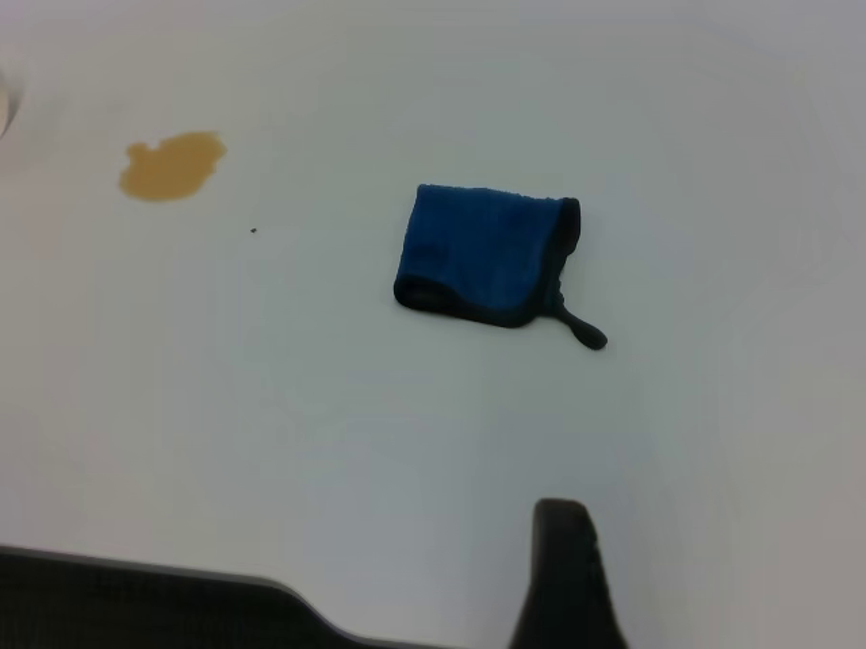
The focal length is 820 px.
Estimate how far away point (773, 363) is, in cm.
53.0
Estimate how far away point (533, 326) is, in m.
0.54
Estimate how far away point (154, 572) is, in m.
0.46
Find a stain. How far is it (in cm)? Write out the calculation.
Pixel: (169, 172)
Edge pixels: (121, 178), (220, 157)
Size in pixels = √((220 − 121)² + (178 − 157)²) = 101 px
Physical size ≈ 7.3 cm
Depth = focal length × physical size / size in pixels = 820 × 7.3 / 101 = 59.3 cm
